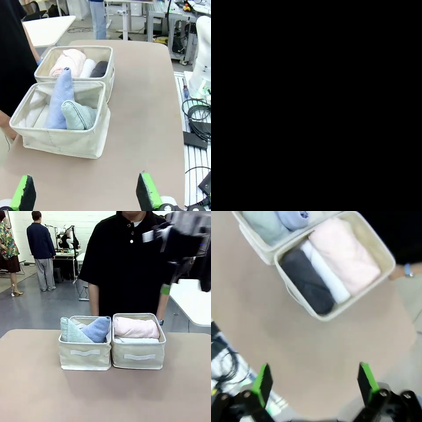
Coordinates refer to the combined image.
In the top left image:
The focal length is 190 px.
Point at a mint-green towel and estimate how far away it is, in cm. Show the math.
Pixel: (78, 115)
Endpoints: (78, 103), (78, 130)
Span in the image = 130 − 103 = 27 px
Actual span ≈ 7.3 cm
Distance from the camera = focal length × actual span / span in the image = 190 × 7.3 / 27 = 51.4 cm
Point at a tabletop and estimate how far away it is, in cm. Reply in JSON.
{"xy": [139, 131], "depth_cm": 62.7}
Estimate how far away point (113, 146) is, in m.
0.605
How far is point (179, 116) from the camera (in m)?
0.639
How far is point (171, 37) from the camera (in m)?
2.013
